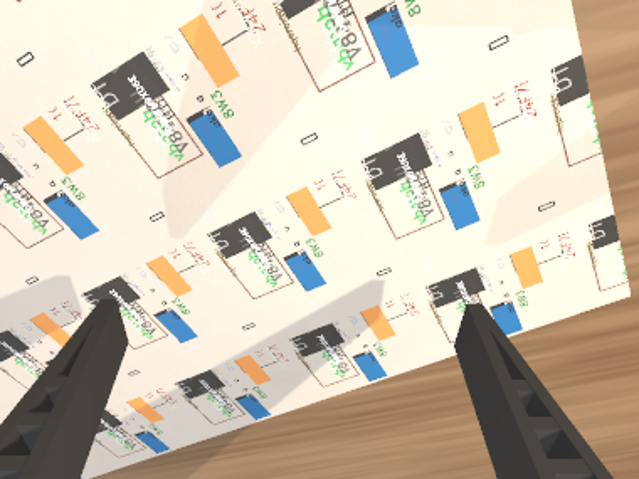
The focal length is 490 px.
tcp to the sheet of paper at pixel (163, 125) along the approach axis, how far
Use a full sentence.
For the fingertips to be even with the sheet of paper at pixel (163, 125), the arm must advance 3.1 centimeters.
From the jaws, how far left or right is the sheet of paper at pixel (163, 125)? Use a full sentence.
I need to move sideways to line up with the sheet of paper at pixel (163, 125), and the move is 3.5 centimeters to the left.
